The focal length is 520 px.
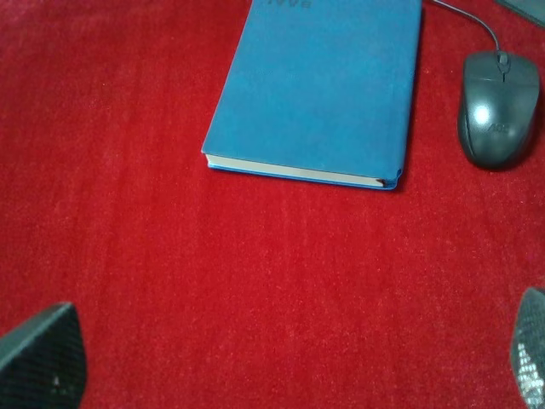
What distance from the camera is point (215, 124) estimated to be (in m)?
0.420

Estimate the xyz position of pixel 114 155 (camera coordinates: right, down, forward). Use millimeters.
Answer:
(-133, -39, 440)

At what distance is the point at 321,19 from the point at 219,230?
0.220 metres

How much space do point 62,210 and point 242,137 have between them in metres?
0.155

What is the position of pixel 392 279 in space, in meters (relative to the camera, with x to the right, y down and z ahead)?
(0.083, 0.053, 0.359)

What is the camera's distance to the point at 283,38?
464 millimetres

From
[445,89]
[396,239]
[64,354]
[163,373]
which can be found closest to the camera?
[64,354]

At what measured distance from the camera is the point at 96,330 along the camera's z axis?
362 mm

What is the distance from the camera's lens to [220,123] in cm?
42.1

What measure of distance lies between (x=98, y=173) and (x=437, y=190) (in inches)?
10.71

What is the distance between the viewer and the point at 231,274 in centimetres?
37.3

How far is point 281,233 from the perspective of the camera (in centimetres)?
38.5

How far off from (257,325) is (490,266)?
0.537 ft

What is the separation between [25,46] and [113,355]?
0.339m

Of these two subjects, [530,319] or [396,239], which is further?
[396,239]

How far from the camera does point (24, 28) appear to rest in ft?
1.759

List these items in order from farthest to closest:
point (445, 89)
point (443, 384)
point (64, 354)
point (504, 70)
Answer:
point (445, 89) → point (504, 70) → point (443, 384) → point (64, 354)

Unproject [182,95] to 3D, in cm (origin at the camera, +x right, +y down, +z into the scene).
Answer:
(-8.1, -9.6, 46.7)

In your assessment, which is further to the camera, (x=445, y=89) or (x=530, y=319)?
(x=445, y=89)

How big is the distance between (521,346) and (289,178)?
301 millimetres

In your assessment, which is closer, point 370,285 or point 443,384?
point 443,384

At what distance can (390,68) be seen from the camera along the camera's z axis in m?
0.438

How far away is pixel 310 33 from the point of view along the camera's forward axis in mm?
464
